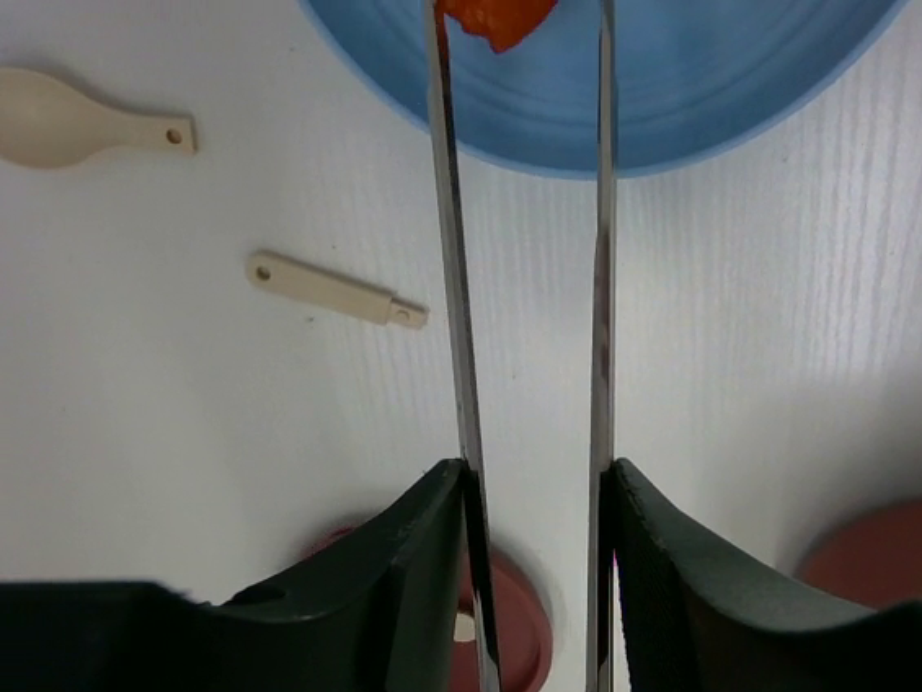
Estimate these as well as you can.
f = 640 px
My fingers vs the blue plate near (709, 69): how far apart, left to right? I'd say 5.4 centimetres right.
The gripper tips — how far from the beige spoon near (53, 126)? Something like 21.8 centimetres.
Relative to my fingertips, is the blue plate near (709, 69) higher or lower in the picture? The blue plate near (709, 69) is higher in the picture.
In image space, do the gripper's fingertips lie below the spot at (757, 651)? No.
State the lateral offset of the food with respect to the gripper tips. Something like 1.1 centimetres left.
